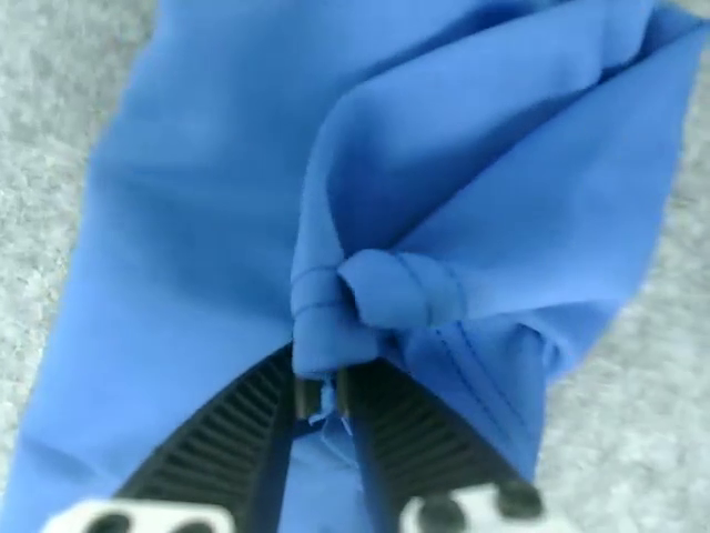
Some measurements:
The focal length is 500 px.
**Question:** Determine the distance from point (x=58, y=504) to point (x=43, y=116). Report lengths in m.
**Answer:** Estimated: 0.109 metres.

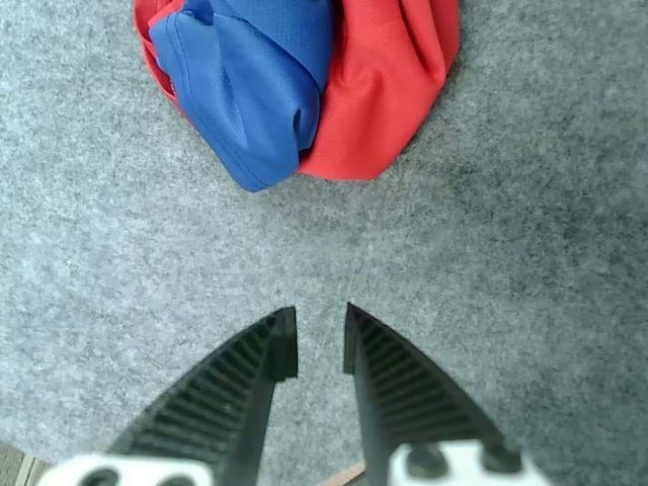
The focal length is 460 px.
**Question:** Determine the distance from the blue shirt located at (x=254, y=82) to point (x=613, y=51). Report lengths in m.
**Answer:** Estimated: 0.173 metres.

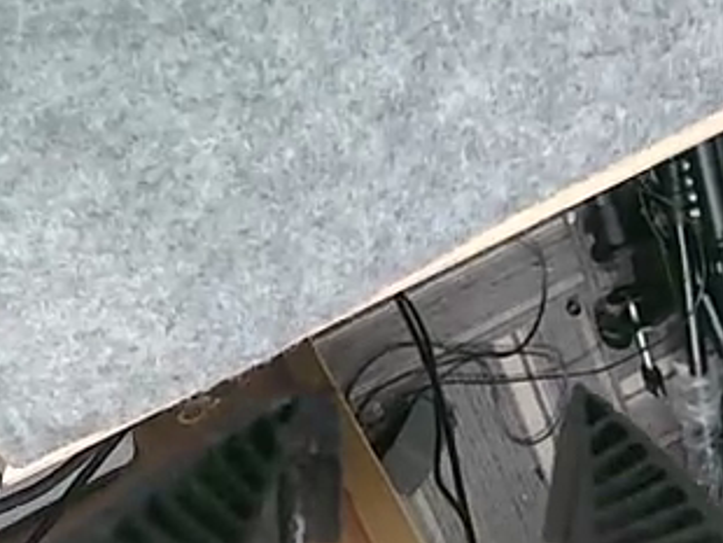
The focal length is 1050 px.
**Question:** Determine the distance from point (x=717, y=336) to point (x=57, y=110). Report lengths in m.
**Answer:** Estimated: 1.199 metres.

